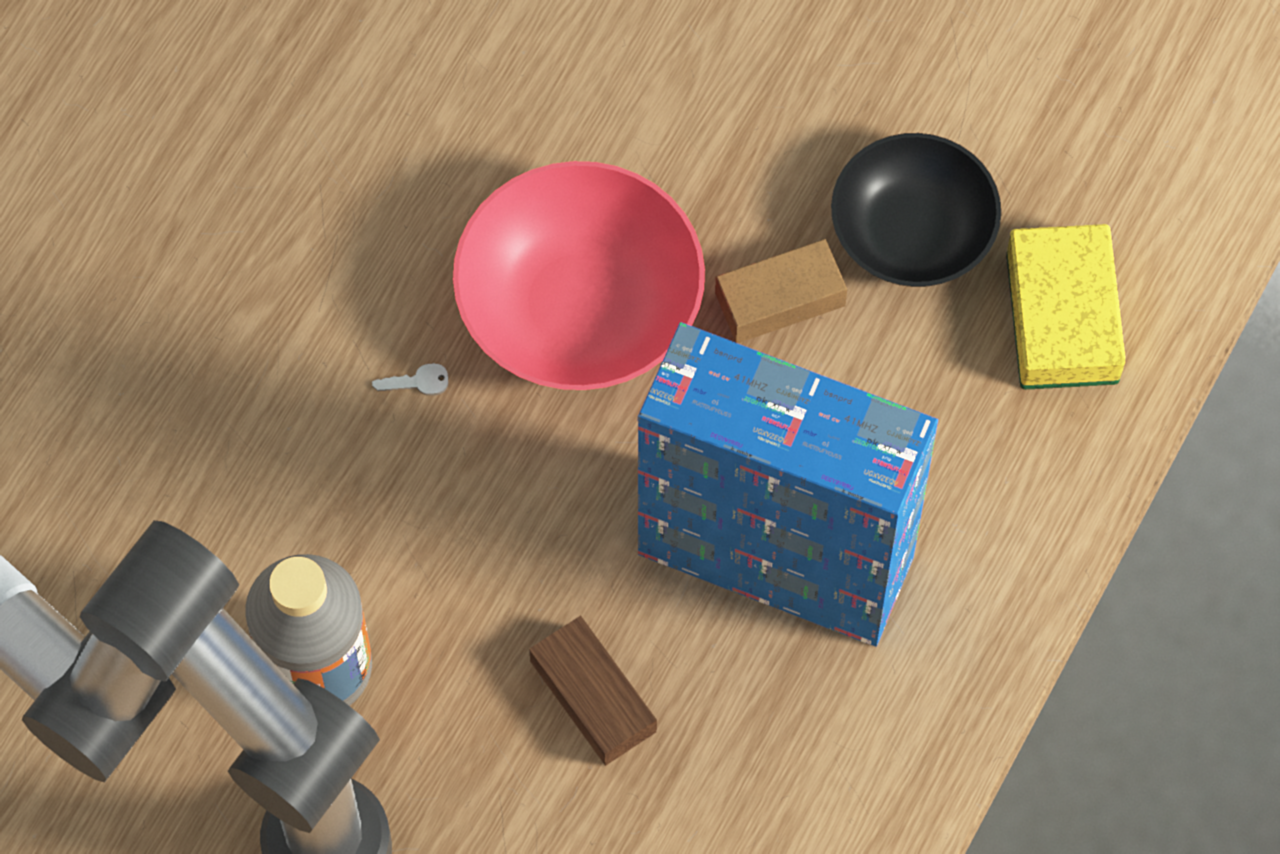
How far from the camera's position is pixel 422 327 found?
2373 mm

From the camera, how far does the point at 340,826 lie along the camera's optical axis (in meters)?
2.15

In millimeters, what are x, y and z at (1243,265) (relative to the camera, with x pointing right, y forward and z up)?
(362, 2388, 97)

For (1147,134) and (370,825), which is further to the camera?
(1147,134)

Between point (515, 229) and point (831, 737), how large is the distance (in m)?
0.36

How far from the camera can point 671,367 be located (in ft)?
6.99

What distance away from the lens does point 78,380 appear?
2360mm

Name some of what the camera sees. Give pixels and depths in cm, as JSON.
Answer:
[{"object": "block", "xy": [593, 690], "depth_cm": 226.2}, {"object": "bowl", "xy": [916, 209], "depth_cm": 239.8}]

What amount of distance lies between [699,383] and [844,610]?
0.666 feet

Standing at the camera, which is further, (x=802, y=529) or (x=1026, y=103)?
(x=1026, y=103)

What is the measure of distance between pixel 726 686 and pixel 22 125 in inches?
21.94

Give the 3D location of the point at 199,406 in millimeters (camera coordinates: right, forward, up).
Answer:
(-260, 2353, 12)

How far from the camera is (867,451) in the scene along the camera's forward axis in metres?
2.11

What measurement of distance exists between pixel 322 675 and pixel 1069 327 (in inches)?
19.17

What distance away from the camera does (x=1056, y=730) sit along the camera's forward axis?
301.2cm

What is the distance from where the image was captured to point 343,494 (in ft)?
7.65

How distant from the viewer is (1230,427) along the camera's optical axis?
3.11 metres
